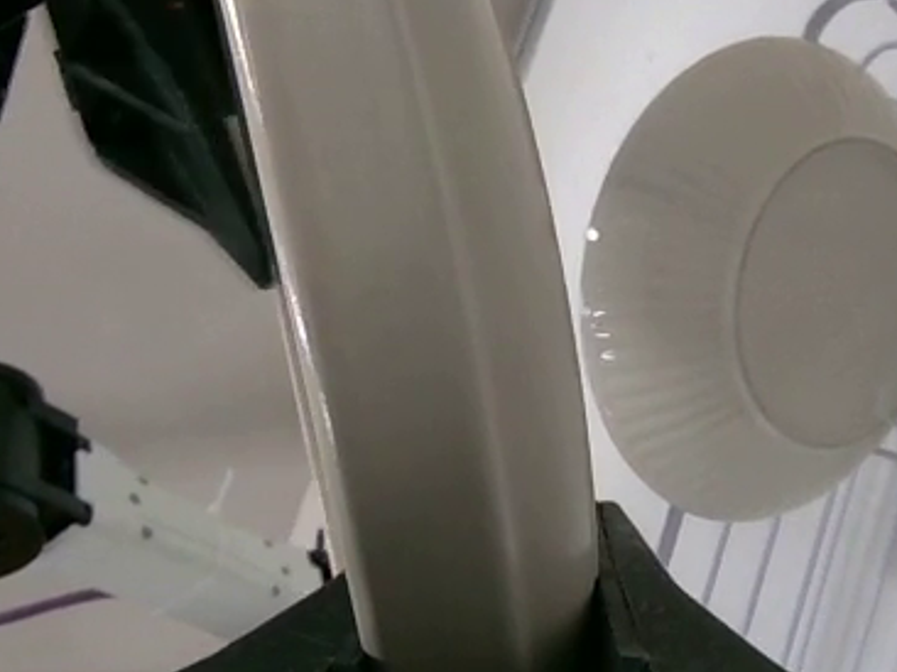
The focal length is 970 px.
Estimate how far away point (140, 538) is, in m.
0.522
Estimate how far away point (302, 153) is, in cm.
8.1
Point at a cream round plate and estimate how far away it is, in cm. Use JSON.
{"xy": [430, 334], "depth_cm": 8.4}
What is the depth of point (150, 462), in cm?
86.2
